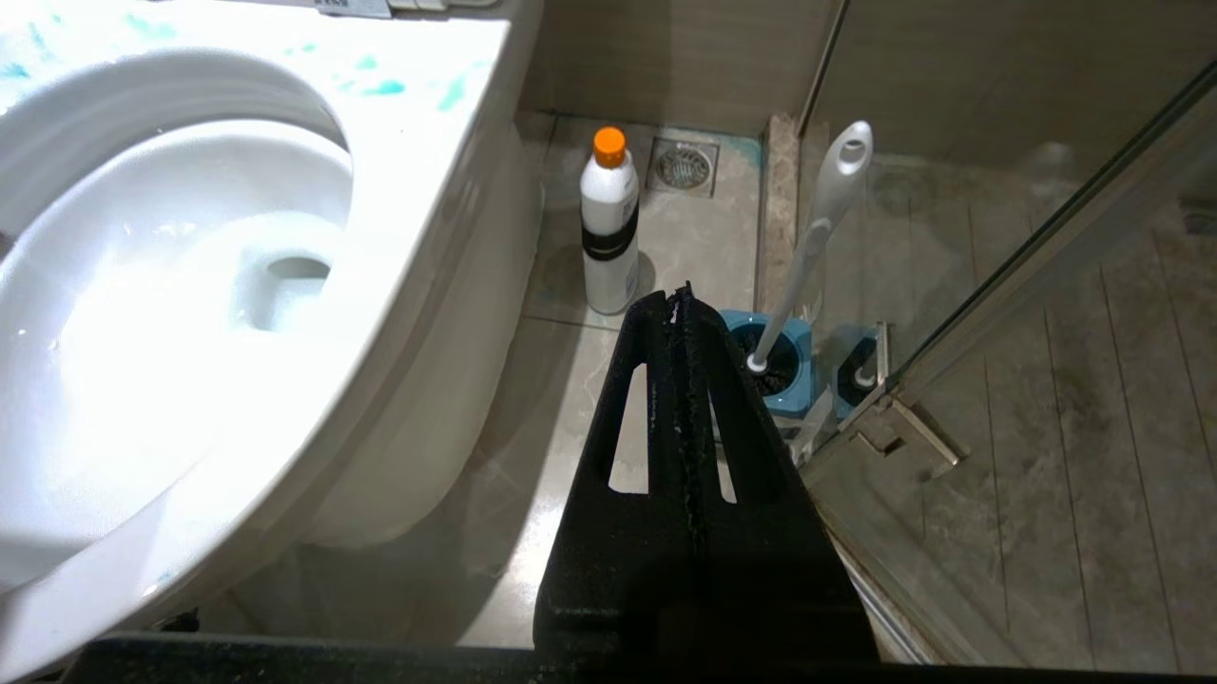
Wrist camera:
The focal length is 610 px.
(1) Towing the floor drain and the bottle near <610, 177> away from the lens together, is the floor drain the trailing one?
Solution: no
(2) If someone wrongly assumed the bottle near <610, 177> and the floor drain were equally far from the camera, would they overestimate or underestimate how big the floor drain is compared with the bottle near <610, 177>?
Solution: underestimate
